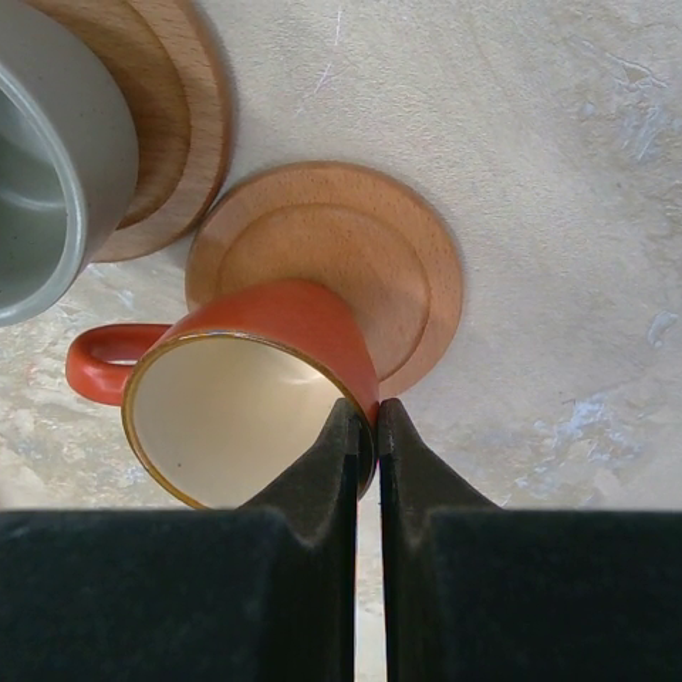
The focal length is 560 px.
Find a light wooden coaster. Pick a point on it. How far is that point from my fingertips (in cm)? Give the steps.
Where the fingertips would meet: pixel (370, 407), depth ≈ 15.0 cm
Light wooden coaster: pixel (338, 226), depth ≈ 16.8 cm
Forward = object depth − fingertip depth = 16.8 − 15.0 = 1.8 cm
Right of the fingertips ≈ -1.0 cm
Down from the fingertips ≈ -5.2 cm
Total distance = √(forward² + right² + down²) = √(1.8² + (-1.0)² + (-5.2)²) = 5.6 cm
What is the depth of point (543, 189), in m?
0.17
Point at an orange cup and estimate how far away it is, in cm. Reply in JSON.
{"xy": [230, 390], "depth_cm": 16.9}
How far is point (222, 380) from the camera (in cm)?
16.6
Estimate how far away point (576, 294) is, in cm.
18.9
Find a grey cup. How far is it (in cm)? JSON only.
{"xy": [6, 226], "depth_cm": 14.8}
